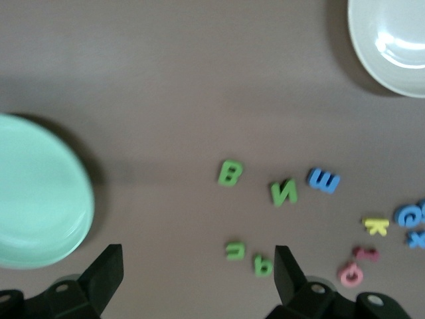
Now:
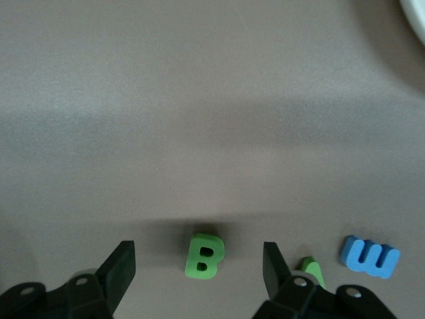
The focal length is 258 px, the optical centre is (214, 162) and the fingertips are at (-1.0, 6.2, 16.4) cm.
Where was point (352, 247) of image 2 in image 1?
[314, 173]
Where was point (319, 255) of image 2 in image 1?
[295, 178]
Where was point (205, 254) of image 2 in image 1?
[231, 171]
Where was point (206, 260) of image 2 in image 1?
[231, 174]
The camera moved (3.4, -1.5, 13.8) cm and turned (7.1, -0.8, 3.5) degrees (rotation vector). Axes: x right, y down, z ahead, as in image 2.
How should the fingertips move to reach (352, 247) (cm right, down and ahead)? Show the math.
Match in image 1: (314, 173)
Lens distortion: small
With the camera's turn undone = (314, 173) rotated by (-7.1, 0.8, -3.5) degrees = (321, 199)
Parallax in y = 199 - 247 = -48 px
Pixels from centre = 199 - 162 = 37 px
Depth = (focal length * move down - pixels from centre * move ahead) / parallax = (258 * (-1.5) - 37 * 13.8) / (-48) = (-387 - 510.6) / (-48) = -897.6 / (-48) = 18.7 cm
Right of the camera = (x - centre x) * depth / focal length = (352 - 214) * 18.7 / 258 = 10.0 cm
Down from the camera = (y - centre y) * depth / focal length = (247 - 162) * 18.7 / 258 = 6.2 cm
From the fingertips = (right, down, depth) - fingertips = (10.0, 6.2, 18.7) - (-1.0, 6.2, 16.4) = (11.0, 0.0, 2.3) cm
Between the fingers? no
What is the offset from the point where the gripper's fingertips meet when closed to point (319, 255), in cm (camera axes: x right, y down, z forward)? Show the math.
Match in image 1: (295, 178)
Lens distortion: small
With the camera's turn undone = (295, 178) rotated by (-7.1, 0.8, -3.5) degrees = (302, 205)
Parallax in y = 205 - 255 = -50 px
Pixels from centre = 205 - 162 = 43 px
Depth = (focal length * move down - pixels from centre * move ahead) / parallax = (258 * (-1.5) - 43 * 13.8) / (-50) = (-387 - 593.4) / (-50) = -980.4 / (-50) = 19.6 cm
Right of the camera = (x - centre x) * depth / focal length = (319 - 214) * 19.6 / 258 = 8.0 cm
Down from the camera = (y - centre y) * depth / focal length = (255 - 162) * 19.6 / 258 = 7.1 cm
From the fingertips = (right, down, depth) - fingertips = (8.0, 7.1, 19.6) - (-1.0, 6.2, 16.4) = (9.0, 0.9, 3.2) cm
Between the fingers? no
